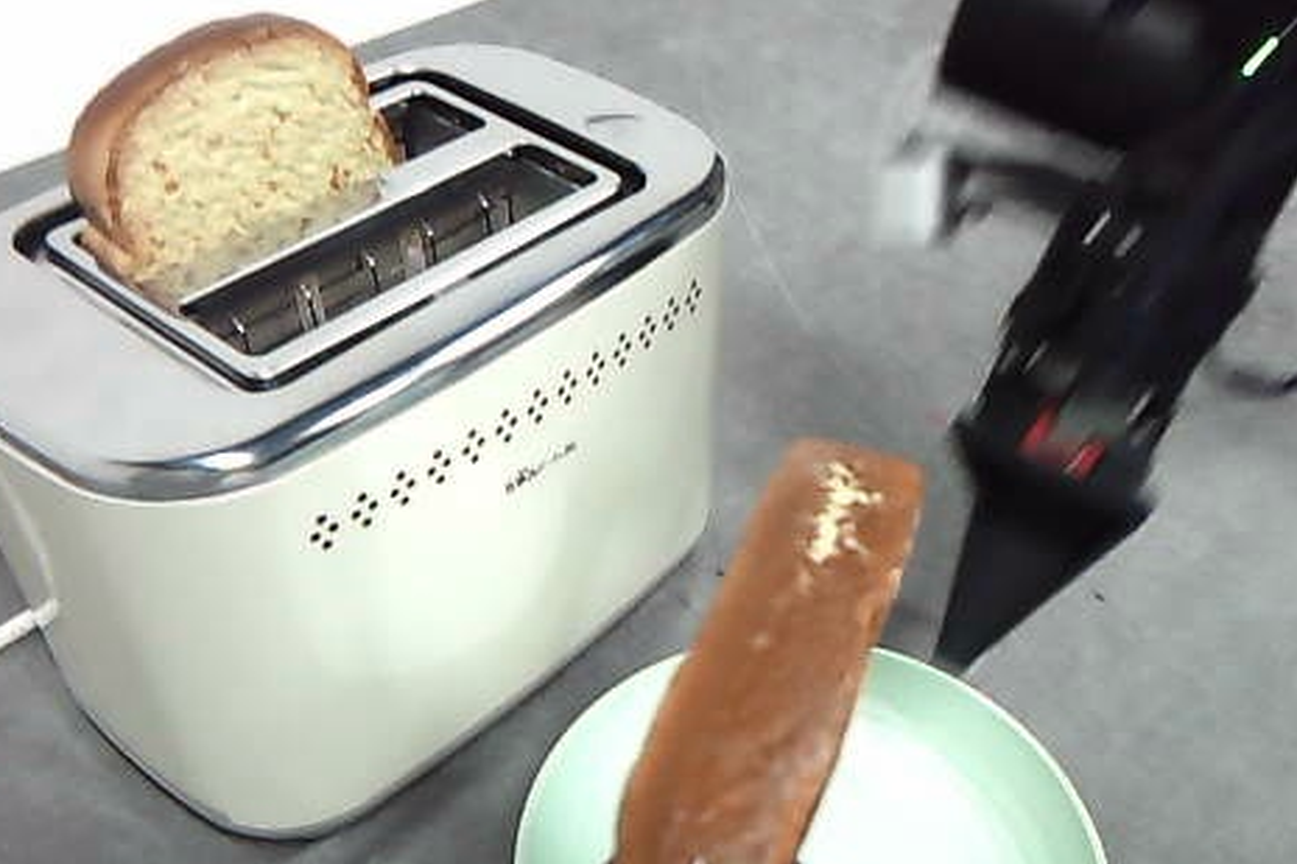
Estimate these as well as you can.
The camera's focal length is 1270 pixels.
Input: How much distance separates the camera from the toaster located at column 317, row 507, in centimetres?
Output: 33.9 cm
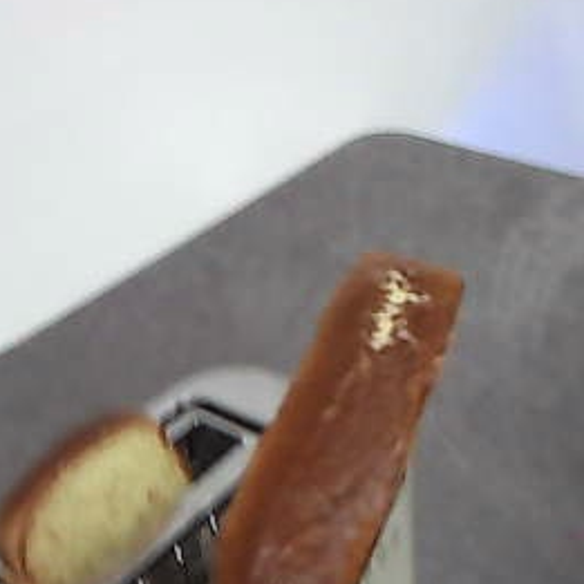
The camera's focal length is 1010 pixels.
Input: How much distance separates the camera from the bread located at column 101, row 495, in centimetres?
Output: 47.5 cm
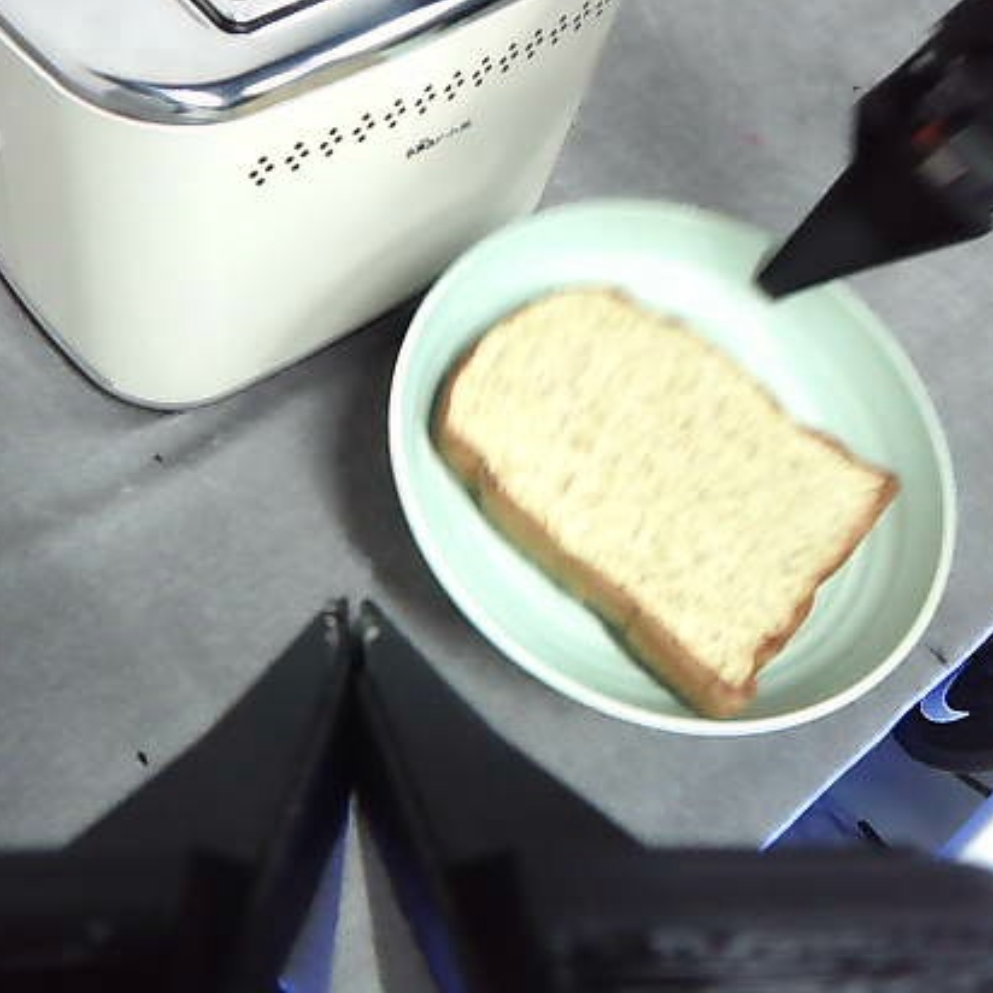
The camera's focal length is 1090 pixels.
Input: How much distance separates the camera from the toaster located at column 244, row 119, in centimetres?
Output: 31.2 cm
